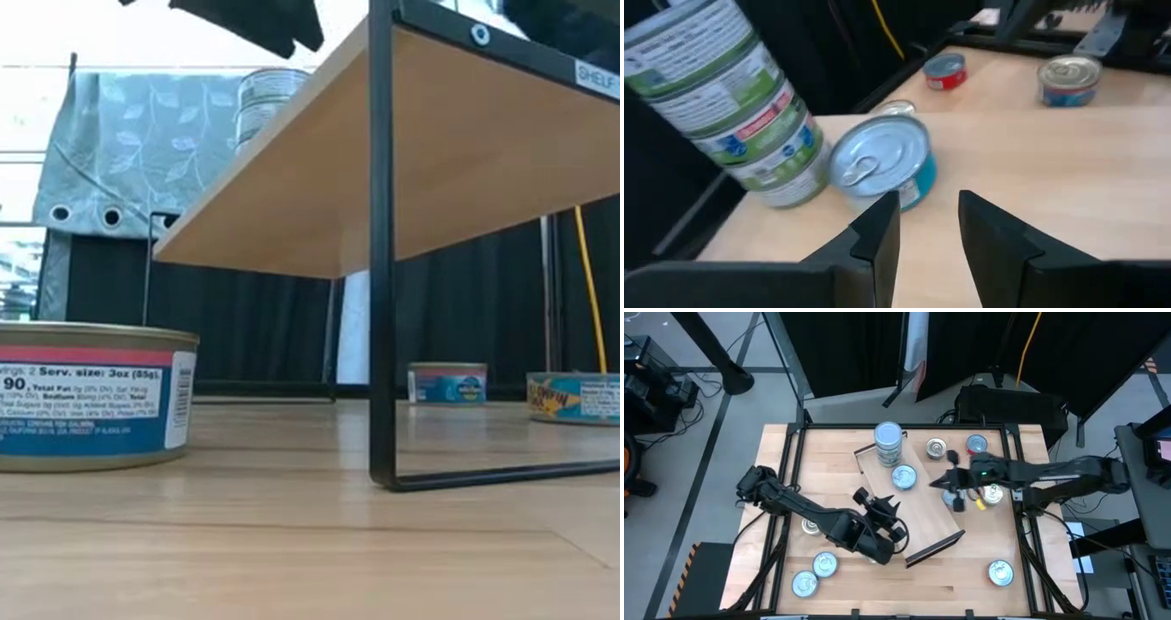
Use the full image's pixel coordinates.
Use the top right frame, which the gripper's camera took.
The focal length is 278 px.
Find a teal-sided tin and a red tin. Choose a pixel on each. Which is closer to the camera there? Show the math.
Teal-sided tin: pixel (881, 162), depth: about 20.8 cm
Red tin: pixel (946, 68), depth: about 55.3 cm
Comparison: 20.8 < 55.3
Closer to the camera: teal-sided tin
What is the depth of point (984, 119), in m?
0.249
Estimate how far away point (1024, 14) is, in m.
0.202
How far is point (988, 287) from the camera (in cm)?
7.7
